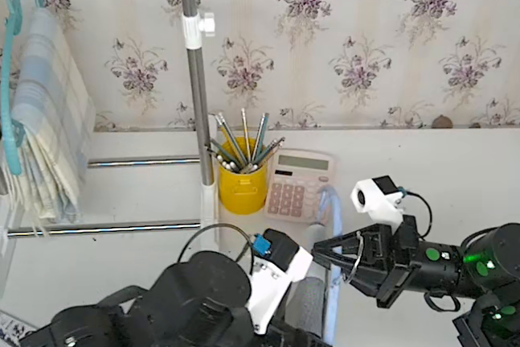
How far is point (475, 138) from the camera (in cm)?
124.8
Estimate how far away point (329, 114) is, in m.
1.251
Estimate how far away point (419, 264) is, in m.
0.594
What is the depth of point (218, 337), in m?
0.462
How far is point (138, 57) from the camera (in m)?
1.147
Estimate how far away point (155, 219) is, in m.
1.065
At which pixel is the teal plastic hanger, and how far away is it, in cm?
(16, 131), 77.5 cm
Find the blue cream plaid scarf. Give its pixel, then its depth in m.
(54, 123), 0.849 m
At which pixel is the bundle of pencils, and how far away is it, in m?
(243, 150), 1.069 m
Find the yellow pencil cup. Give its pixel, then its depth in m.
(239, 193), 1.035 m
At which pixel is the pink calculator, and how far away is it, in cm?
(295, 177), 112.1 cm
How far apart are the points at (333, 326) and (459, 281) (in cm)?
14.9
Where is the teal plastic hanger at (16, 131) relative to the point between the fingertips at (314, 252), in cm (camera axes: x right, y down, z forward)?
-37.9, -14.4, 13.6
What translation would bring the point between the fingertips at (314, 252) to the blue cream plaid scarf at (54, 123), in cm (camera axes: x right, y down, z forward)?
-35.5, -16.2, 21.0
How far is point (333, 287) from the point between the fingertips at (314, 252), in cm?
4.5
